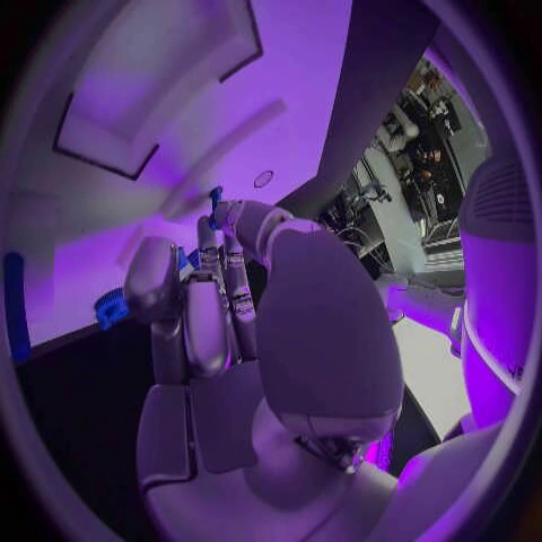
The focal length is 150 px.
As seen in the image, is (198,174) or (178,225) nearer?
(198,174)

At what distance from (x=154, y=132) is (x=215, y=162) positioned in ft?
0.171

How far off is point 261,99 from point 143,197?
8.7cm

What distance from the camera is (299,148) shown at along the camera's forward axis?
0.444 feet

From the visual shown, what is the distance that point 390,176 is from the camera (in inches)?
74.74

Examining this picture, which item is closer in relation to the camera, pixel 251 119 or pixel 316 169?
pixel 251 119

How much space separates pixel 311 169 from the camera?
0.195 meters

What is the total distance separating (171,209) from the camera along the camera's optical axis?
0.102 metres

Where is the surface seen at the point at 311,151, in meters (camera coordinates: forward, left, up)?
(0.152, -0.051, 0.109)

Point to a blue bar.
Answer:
[14, 306]

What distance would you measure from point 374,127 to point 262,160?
0.669 feet

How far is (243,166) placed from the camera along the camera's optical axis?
10.9 centimetres

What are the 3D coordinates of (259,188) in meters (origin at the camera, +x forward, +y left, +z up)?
(0.156, 0.008, 0.071)

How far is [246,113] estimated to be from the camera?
0.072 m

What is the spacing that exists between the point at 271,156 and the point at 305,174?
0.099 meters

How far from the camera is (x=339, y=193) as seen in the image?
0.475m

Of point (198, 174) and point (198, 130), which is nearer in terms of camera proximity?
point (198, 130)

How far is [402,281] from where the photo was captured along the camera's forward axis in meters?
0.361
